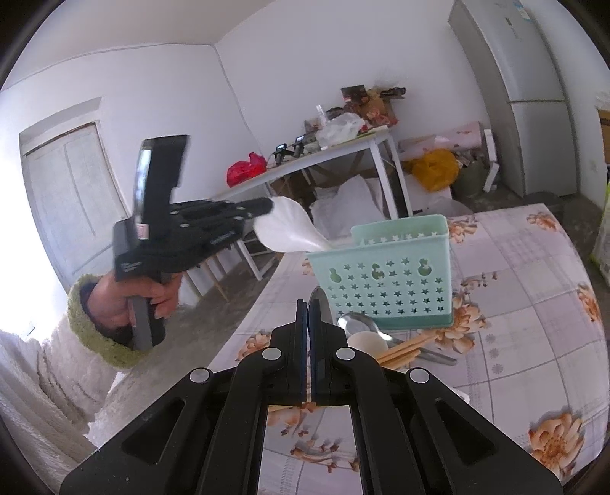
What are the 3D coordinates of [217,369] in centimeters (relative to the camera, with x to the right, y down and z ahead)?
(-17.2, 21.5, 35.9)

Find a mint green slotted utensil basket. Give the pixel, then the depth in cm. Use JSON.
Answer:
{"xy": [385, 281], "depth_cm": 27.8}

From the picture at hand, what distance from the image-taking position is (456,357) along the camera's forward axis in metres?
0.224

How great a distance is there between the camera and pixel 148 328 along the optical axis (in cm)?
18.9

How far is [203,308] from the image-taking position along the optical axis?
165.6 centimetres

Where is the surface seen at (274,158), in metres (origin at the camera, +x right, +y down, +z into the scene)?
(-0.286, -0.703, 1.681)

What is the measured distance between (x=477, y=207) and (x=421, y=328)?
162.1 cm

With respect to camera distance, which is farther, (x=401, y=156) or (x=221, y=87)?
(x=221, y=87)

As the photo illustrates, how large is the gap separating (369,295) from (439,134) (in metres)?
1.884

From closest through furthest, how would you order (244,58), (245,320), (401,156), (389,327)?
1. (389,327)
2. (245,320)
3. (401,156)
4. (244,58)

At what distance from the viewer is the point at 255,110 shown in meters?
2.277

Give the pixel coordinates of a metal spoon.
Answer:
[319,304]

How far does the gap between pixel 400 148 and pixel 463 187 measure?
2.199ft

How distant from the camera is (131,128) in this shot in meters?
1.374

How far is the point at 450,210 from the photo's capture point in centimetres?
118.2

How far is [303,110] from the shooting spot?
2059mm

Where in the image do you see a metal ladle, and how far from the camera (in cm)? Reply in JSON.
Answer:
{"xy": [356, 324], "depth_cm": 31.6}

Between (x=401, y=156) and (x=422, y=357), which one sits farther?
(x=401, y=156)

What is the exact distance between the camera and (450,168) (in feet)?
4.550

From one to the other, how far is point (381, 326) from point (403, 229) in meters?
0.142

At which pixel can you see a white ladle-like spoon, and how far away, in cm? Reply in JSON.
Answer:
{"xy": [288, 228], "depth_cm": 27.6}
